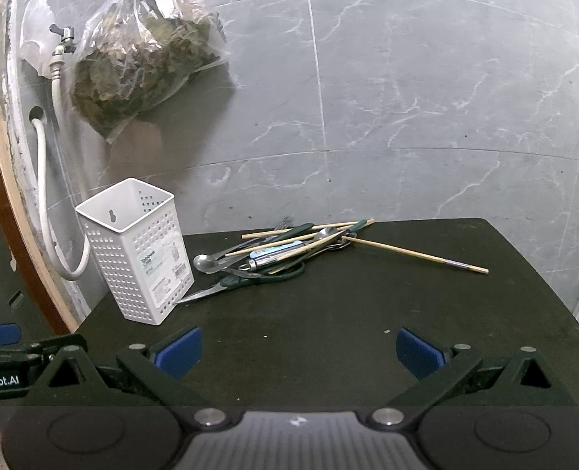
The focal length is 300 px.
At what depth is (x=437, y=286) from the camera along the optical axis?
367mm

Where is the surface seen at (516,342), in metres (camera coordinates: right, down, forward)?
(0.251, 0.116, 0.250)

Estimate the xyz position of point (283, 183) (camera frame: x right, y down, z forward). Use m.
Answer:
(-0.011, -0.094, 0.548)

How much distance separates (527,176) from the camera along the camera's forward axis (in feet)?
1.527

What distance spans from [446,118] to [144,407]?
1.836ft

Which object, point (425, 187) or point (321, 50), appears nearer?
point (321, 50)

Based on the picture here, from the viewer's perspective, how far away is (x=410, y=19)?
38.0 centimetres

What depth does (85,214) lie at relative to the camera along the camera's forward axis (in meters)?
0.300

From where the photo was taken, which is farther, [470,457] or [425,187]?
[425,187]

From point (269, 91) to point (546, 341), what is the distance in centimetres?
54.4

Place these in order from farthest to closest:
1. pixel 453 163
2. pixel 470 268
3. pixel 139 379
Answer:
pixel 453 163 → pixel 470 268 → pixel 139 379

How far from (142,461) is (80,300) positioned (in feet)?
2.561

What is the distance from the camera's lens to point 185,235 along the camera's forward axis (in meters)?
0.606

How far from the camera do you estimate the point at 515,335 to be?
26.1 cm

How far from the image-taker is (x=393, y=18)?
38.6 cm

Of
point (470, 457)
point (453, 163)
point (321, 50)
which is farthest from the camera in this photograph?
point (453, 163)

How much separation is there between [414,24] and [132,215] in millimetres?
539

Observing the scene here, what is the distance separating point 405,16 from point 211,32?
1.018 ft

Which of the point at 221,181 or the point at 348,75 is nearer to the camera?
the point at 348,75

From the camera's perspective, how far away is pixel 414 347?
0.332 ft

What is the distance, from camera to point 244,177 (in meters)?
0.550

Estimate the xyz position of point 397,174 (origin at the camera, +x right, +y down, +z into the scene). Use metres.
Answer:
(0.193, -0.111, 0.516)

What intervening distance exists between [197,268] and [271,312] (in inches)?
6.35
